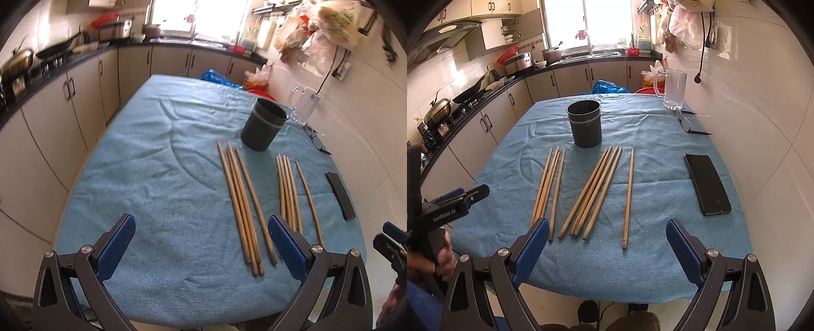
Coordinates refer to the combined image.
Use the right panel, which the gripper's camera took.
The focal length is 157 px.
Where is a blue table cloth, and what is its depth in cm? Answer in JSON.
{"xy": [651, 163], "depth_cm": 34.3}
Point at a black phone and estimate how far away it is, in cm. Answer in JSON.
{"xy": [707, 183], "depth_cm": 28.2}
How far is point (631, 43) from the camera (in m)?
1.313
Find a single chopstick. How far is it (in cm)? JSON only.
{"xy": [629, 193], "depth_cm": 28.8}
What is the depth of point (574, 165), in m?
0.354
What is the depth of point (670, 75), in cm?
43.1
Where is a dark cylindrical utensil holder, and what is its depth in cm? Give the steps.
Position in the image: (585, 125)
Endpoints: (570, 124), (601, 123)
Span in pixels = √((601 - 570)² + (124 - 123)²) = 31 px
Actual span ≈ 7.2 cm
Depth = focal length × actual span / span in pixels = 157 × 7.2 / 31 = 36.5 cm
